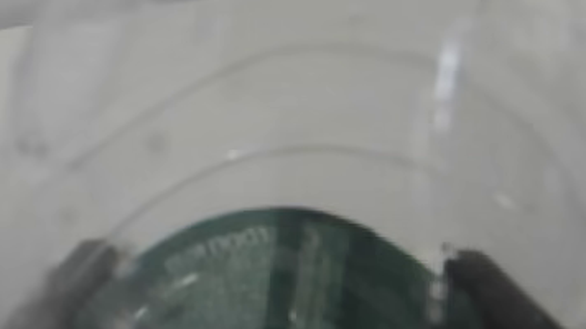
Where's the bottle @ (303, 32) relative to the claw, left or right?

right

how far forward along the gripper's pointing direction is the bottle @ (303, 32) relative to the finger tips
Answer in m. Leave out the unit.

0.220

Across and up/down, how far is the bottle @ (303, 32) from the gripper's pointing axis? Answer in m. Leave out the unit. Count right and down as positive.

0.010, 0.034

